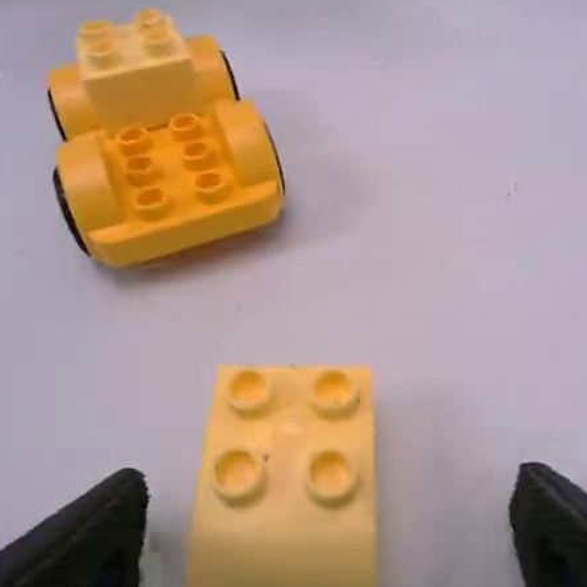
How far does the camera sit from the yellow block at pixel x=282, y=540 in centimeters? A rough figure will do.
8 cm.

